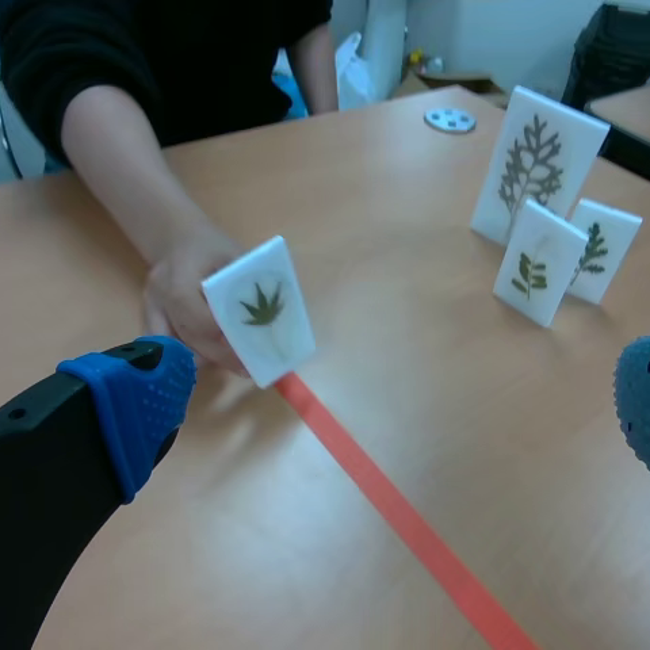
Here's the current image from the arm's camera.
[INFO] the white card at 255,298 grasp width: 57 millimeters.
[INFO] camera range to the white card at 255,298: 326 millimeters.
